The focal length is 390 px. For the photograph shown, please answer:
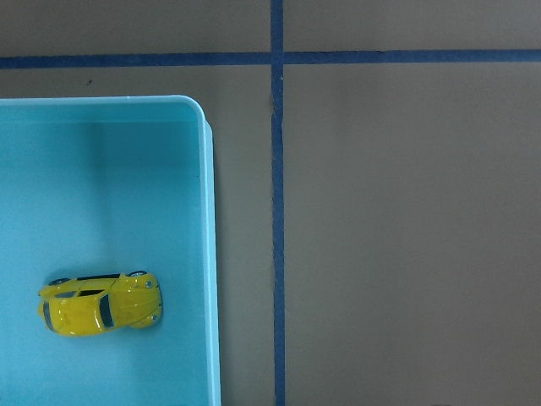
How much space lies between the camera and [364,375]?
378 mm

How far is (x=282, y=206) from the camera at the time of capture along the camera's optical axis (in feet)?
1.16

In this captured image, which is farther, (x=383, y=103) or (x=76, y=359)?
(x=76, y=359)

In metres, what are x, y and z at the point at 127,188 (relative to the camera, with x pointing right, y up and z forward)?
(-0.127, 0.012, 0.345)

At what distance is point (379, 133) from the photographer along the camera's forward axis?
343mm

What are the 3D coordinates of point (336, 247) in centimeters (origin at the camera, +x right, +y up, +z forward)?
(5.9, -4.2, 35.9)

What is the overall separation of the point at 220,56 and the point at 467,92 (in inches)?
8.51

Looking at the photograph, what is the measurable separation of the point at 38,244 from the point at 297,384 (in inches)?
10.79

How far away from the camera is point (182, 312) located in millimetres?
363

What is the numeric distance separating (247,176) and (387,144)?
0.13 metres

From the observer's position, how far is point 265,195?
350 millimetres

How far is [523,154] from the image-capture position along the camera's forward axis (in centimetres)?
34.8

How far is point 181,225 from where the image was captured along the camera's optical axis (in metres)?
0.35

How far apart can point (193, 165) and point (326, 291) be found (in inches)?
6.63

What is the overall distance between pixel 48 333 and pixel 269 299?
209 mm

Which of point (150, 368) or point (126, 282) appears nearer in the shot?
point (126, 282)

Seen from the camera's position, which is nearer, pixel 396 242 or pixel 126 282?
pixel 126 282

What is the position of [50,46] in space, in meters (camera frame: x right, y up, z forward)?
(-0.187, 0.131, 0.329)

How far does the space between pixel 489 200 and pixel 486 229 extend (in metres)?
0.03

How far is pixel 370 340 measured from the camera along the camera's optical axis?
14.69 inches

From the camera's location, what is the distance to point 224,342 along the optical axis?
372mm
